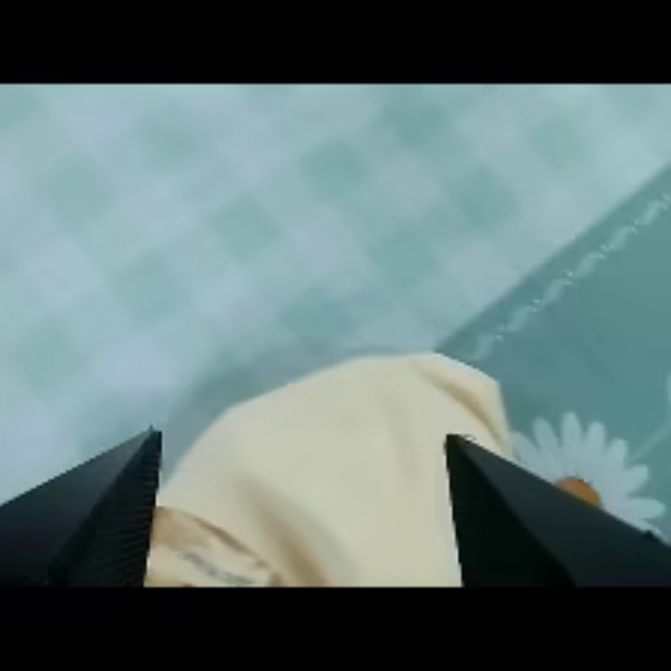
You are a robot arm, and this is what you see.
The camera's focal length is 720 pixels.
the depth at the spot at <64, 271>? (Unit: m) 0.453 m.
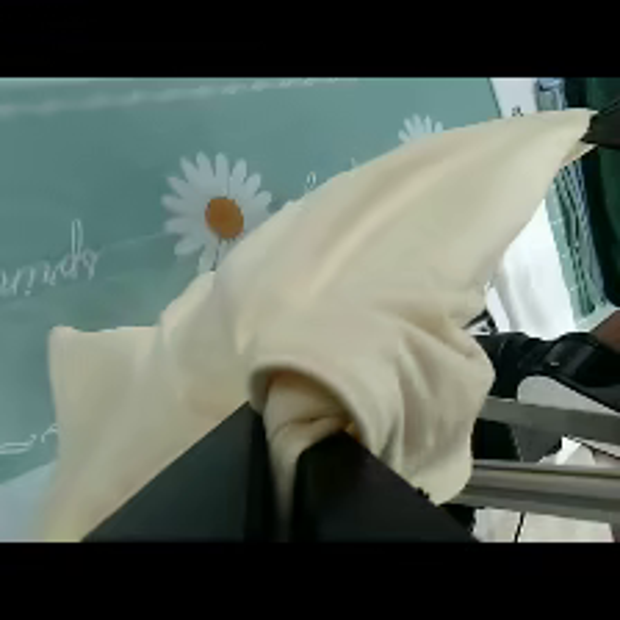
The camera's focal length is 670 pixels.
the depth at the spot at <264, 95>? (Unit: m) 0.618 m.
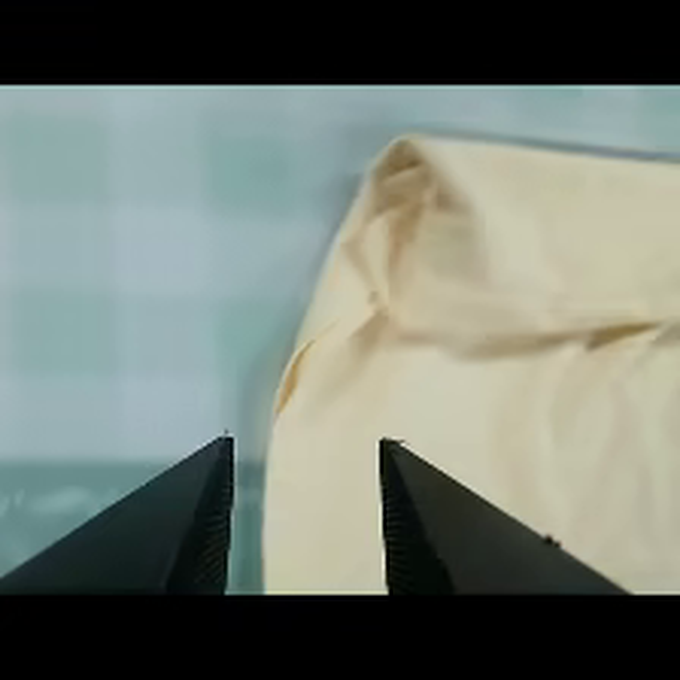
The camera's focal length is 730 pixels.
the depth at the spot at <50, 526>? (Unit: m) 0.290 m.
